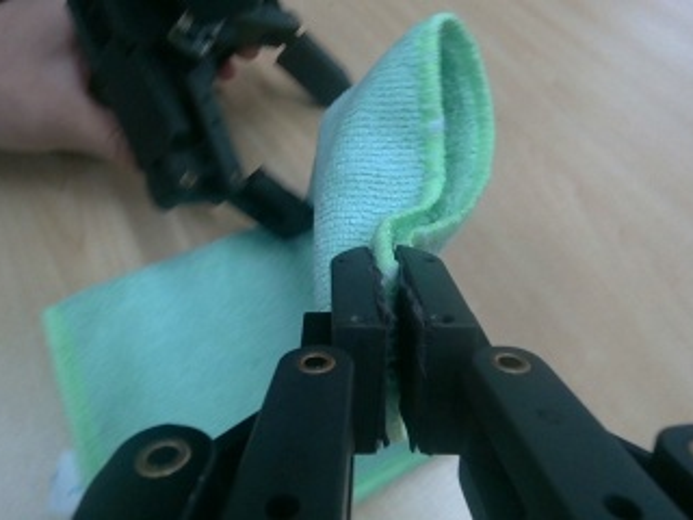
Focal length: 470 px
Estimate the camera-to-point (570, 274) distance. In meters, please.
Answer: 0.223 m.
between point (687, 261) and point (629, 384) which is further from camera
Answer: Point (687, 261).
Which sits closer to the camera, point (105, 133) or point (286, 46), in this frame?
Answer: Point (105, 133).
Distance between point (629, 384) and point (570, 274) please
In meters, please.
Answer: 0.054 m.
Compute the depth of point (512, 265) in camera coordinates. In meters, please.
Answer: 0.224 m.
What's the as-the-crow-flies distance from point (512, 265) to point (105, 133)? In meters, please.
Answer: 0.193 m.
